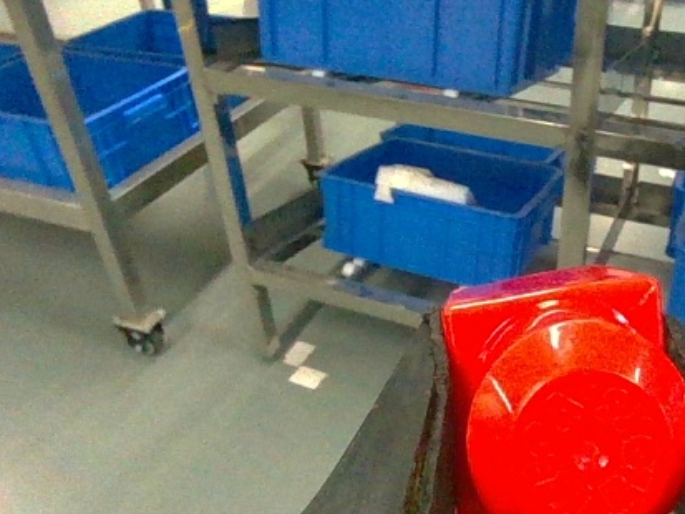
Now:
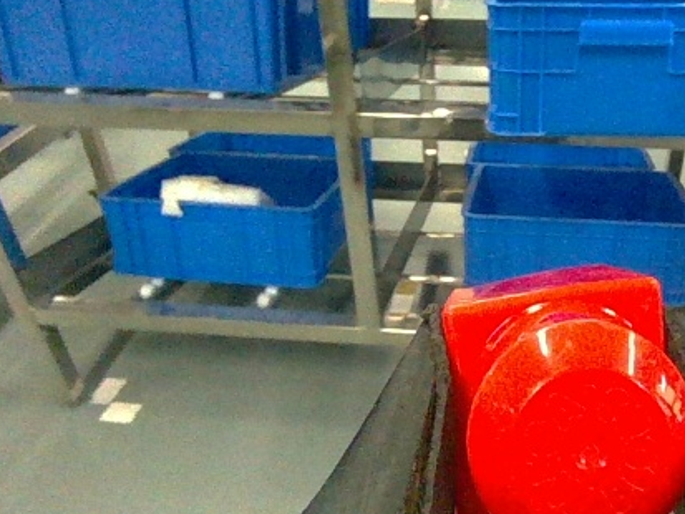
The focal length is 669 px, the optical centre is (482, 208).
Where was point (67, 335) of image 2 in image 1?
[273, 297]
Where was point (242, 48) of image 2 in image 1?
[485, 49]
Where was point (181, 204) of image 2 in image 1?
[393, 192]
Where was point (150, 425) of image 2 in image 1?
[331, 394]
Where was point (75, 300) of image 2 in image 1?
[285, 266]
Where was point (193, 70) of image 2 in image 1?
[433, 65]
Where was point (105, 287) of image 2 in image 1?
[310, 258]
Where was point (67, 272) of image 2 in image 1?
[282, 238]
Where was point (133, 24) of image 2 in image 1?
[385, 15]
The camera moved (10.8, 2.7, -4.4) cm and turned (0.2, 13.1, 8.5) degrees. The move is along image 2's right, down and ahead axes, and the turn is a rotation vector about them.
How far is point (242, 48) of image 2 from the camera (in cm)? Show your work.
In image 1: (485, 49)
Lens distortion: small
Without the rotation = (485, 49) rotated by (-0.2, -13.1, -8.5) degrees = (306, 60)
Disparity in x = 306 - 242 = 64 px
Pixels from centre = 306 - 482 = -176 px
Depth = (focal length * move right - pixels from centre * move ahead) / disparity = (669 * 10.8 - (-176) * (-4.4)) / 64 = (7225.2 - 774.4) / 64 = 6450.8 / 64 = 100.8 cm
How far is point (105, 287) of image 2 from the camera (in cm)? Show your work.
In image 1: (310, 258)
Lens distortion: small
Without the rotation = (310, 258) rotated by (-0.2, -13.1, -8.5) degrees = (145, 304)
Disparity in x = 145 - 105 = 40 px
Pixels from centre = 145 - 482 = -337 px
Depth = (focal length * move right - pixels from centre * move ahead) / disparity = (669 * 10.8 - (-337) * (-4.4)) / 40 = (7225.2 - 1482.8) / 40 = 5742.4 / 40 = 143.6 cm
